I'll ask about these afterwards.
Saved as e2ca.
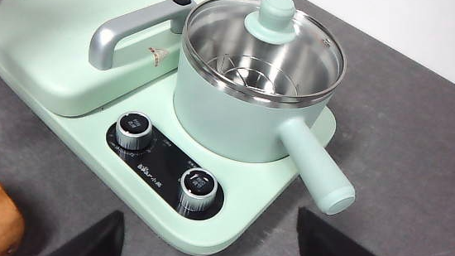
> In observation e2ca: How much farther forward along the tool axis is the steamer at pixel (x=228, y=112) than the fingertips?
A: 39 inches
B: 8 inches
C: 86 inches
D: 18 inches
B
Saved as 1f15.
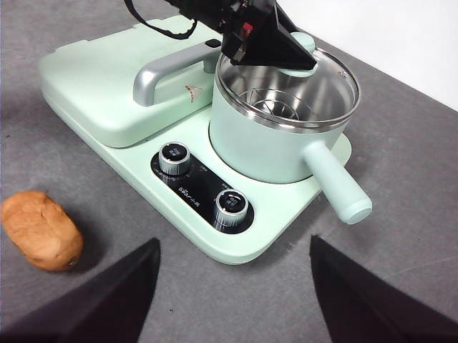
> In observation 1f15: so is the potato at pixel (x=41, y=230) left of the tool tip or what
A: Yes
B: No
A
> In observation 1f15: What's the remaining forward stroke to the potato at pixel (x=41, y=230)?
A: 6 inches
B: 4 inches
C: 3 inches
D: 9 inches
A
